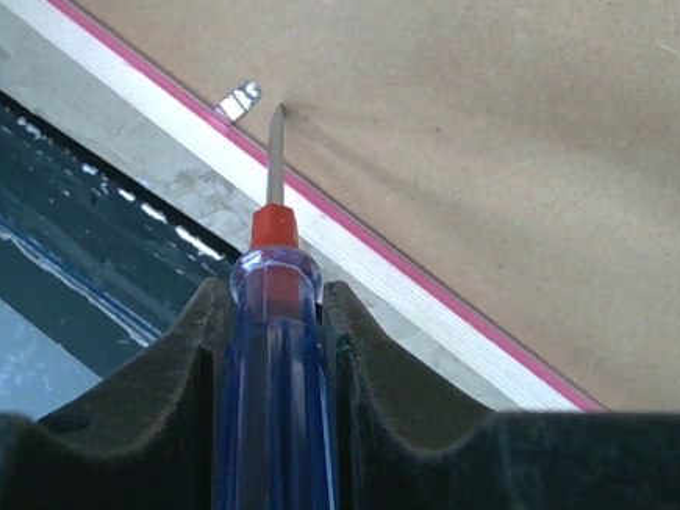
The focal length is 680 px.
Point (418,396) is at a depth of 8.5 centimetres.
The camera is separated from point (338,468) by 11.1 centimetres.
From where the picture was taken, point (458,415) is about 7.9 centimetres away.
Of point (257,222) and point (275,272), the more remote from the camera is point (257,222).
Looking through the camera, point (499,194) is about 20.4 centimetres away.
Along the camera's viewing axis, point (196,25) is 22.0 centimetres out.
